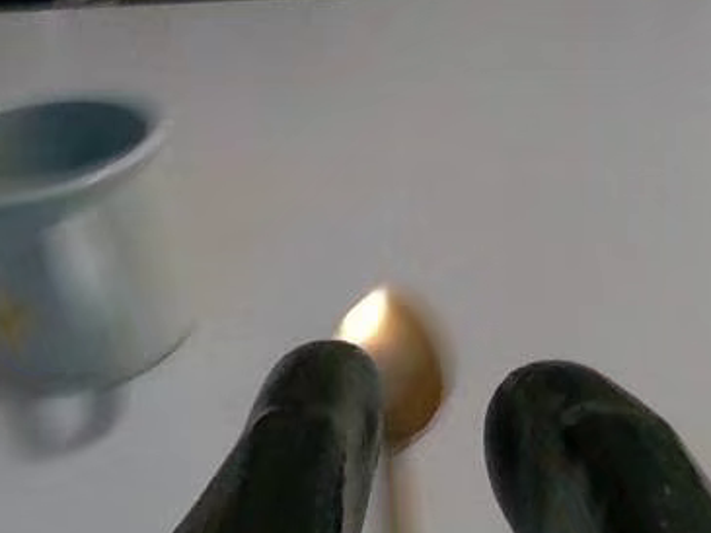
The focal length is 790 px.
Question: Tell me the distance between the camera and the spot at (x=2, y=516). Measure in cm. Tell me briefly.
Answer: Maybe 22.7 cm.

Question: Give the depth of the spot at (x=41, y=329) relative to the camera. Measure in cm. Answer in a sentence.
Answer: The camera is 25.1 cm from the spot at (x=41, y=329).

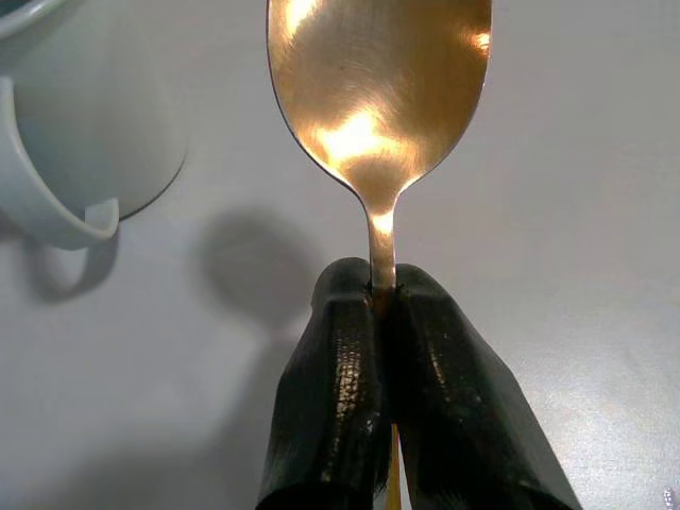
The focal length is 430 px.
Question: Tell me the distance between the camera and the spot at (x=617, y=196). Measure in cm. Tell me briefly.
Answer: Maybe 16.2 cm.

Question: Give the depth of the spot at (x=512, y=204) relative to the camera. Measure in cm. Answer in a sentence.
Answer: The camera is 16.1 cm from the spot at (x=512, y=204).

